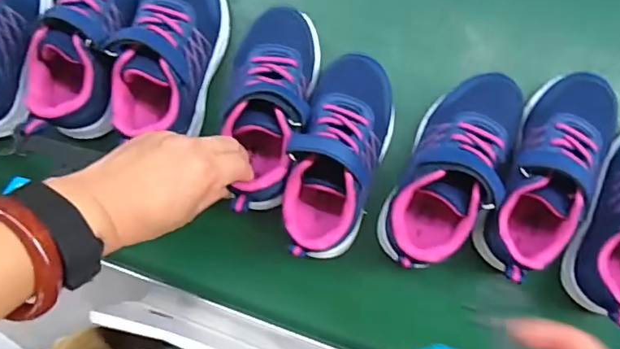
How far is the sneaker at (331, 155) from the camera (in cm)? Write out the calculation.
Opposite edges: (371, 57), (299, 255)
True span across the line of sight ~ 16.8 cm
Span in the image = sqrt((371 - 299)**2 + (255 - 57)**2) = 211 px
Focal length ~ 510 px
Distance = focal length * true span / span in the image = 510 * 16.8 / 211 = 40.6 cm
